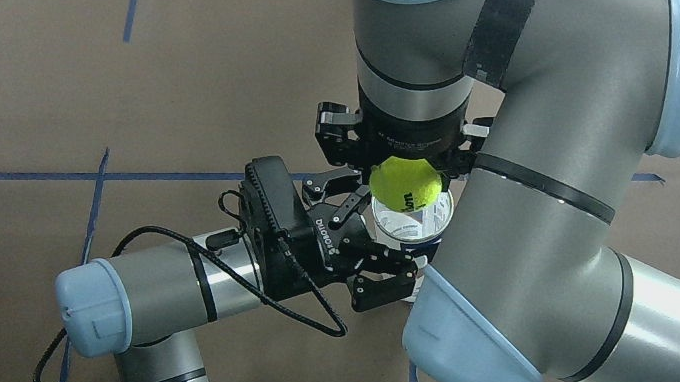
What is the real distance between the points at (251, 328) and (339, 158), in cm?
34.4
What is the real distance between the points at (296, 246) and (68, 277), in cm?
17.8
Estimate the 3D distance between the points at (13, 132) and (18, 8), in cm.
20.0
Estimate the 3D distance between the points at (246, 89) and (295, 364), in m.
0.384
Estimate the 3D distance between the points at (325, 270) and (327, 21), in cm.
50.5
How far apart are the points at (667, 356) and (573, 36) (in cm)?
16.2
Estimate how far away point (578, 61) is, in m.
0.319
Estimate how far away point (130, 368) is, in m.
0.643
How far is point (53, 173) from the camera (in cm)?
89.4
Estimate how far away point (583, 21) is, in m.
0.316
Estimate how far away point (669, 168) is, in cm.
90.3
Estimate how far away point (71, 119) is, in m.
0.928
